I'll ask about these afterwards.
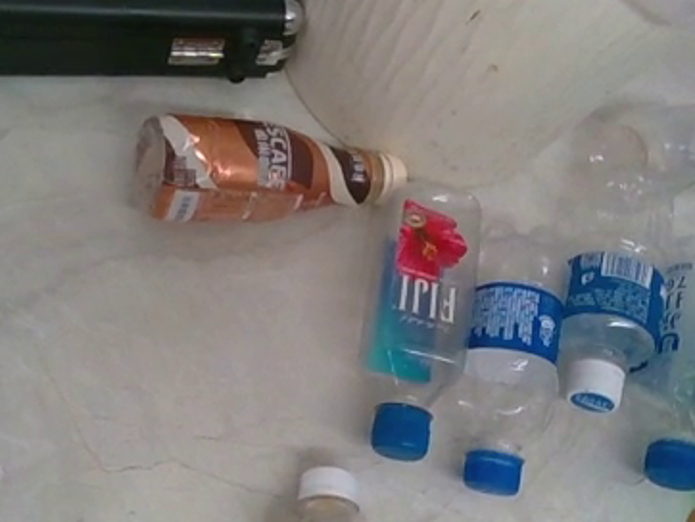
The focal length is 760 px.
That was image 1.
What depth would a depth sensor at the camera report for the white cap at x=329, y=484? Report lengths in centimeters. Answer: 37.8 cm
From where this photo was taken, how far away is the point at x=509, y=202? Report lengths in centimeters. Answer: 53.8 cm
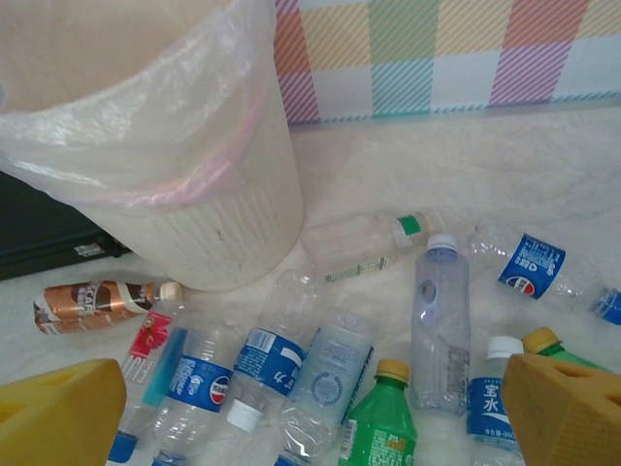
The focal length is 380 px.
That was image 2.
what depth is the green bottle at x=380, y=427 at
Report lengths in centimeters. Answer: 31.3 cm
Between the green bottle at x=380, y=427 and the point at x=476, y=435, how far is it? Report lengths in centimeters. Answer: 7.8 cm
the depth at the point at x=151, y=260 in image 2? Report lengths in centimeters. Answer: 42.0 cm
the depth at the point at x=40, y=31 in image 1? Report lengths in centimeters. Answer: 40.8 cm
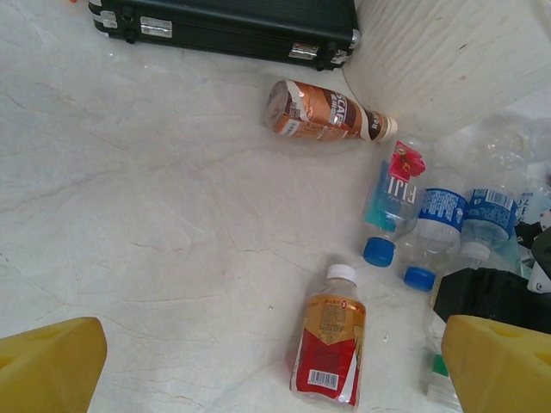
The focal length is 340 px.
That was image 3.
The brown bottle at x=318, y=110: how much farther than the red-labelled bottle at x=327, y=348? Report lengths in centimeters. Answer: 6.6 cm
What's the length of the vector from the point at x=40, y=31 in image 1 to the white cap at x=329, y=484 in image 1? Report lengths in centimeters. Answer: 29.0 cm
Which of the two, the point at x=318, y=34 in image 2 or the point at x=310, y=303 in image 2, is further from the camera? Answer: The point at x=318, y=34 in image 2
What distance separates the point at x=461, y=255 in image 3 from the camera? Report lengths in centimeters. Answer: 39.5 cm
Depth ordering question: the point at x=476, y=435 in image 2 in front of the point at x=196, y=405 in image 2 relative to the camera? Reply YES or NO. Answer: YES
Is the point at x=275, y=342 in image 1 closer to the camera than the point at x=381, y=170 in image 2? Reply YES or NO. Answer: YES
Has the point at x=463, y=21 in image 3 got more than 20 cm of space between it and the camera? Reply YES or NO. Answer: YES
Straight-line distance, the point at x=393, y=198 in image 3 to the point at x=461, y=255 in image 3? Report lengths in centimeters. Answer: 11.7 cm
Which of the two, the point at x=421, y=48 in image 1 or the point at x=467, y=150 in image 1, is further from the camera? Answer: The point at x=467, y=150 in image 1
